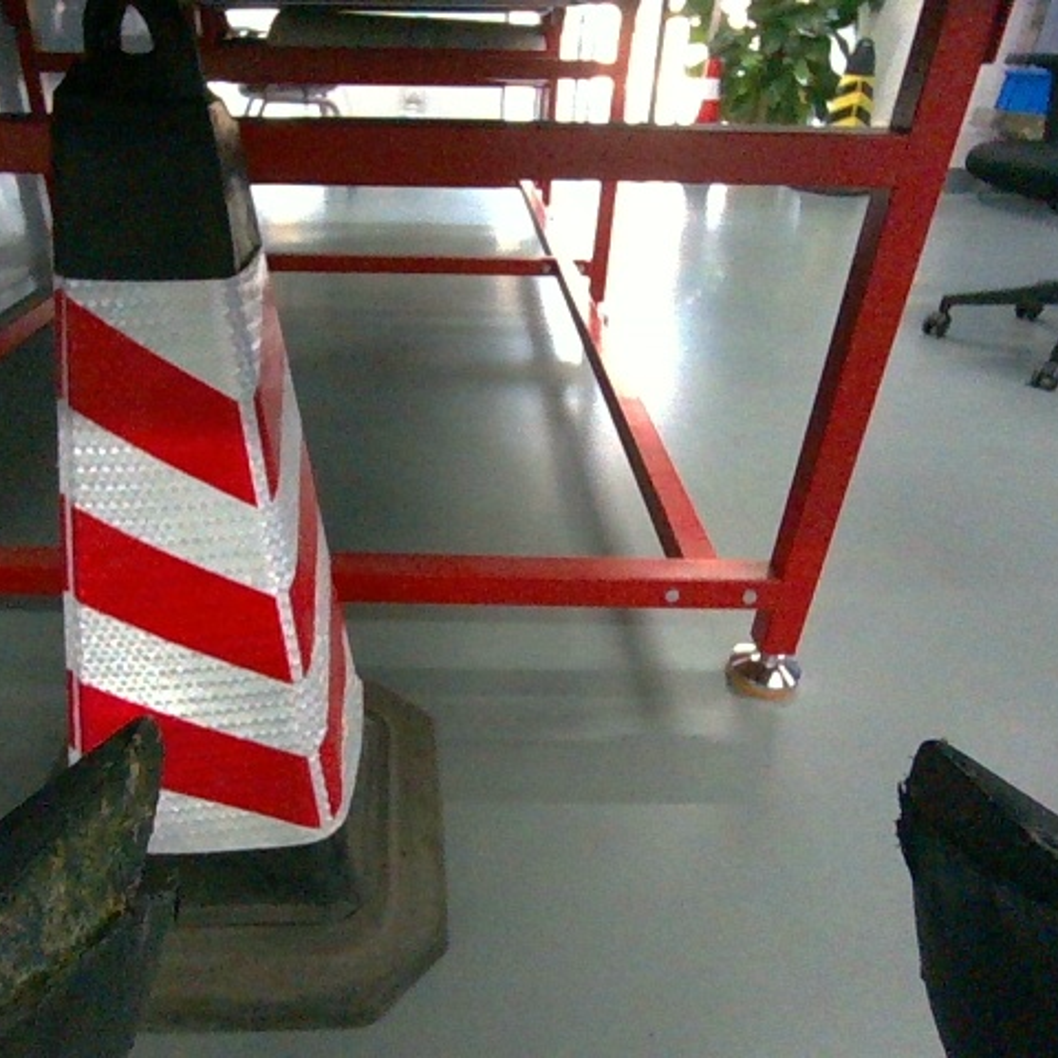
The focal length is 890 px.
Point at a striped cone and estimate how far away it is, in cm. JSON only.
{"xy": [203, 616], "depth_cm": 58.9}
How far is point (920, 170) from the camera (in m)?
0.676
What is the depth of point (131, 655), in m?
0.597
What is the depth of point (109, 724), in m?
0.617
